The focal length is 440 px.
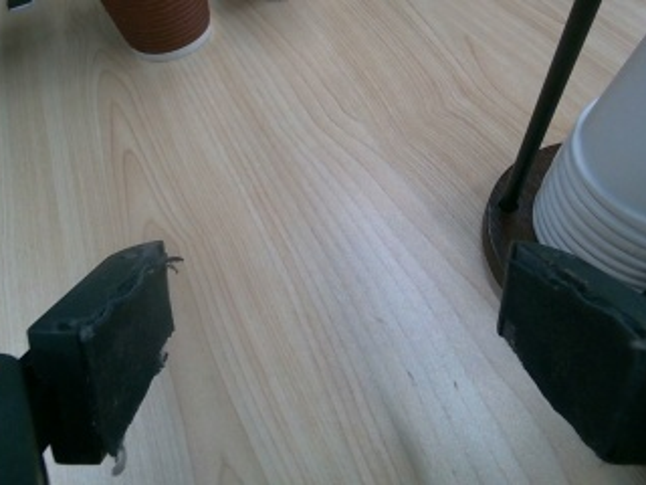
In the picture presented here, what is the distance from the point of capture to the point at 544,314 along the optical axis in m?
0.08

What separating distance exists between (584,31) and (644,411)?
108 millimetres

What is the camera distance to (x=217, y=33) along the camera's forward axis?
1.030 feet

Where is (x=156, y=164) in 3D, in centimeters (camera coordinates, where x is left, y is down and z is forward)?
(9.7, -4.5, 25.1)

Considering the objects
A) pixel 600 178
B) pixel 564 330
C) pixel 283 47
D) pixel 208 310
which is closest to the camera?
pixel 564 330

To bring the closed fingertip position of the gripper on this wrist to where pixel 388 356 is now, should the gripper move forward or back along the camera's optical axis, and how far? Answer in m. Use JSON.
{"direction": "forward", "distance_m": 0.070}

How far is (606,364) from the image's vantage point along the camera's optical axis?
2.72 inches

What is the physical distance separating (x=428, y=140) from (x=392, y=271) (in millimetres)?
84

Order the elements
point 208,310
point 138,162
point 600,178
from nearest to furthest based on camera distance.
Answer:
point 600,178
point 208,310
point 138,162

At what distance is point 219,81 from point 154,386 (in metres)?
0.20

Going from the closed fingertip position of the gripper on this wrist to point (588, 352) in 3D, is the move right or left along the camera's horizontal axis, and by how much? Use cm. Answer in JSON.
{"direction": "right", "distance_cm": 4.0}

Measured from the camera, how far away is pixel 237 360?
186 mm

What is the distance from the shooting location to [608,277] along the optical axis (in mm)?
79

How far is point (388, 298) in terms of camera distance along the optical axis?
19.6 cm

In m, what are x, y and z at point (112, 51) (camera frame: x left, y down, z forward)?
(0.156, -0.141, 0.314)

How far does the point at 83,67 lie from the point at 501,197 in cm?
29.5

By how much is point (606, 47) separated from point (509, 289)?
9.89 inches

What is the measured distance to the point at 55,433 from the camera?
65mm

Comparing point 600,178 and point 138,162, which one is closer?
point 600,178

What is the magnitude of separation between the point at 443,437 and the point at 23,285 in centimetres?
21.0

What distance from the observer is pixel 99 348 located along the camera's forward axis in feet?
0.21

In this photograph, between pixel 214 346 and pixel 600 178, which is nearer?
pixel 600 178

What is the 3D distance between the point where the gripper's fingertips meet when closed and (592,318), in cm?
5.8

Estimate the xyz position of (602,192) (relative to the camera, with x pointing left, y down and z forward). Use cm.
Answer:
(-9.2, -1.6, 14.9)

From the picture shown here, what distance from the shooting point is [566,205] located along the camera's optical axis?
0.17 metres

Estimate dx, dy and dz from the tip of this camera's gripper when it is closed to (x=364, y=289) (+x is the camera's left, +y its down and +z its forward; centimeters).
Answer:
(-1.6, 1.5, 8.6)

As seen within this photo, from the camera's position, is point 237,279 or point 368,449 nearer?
point 368,449
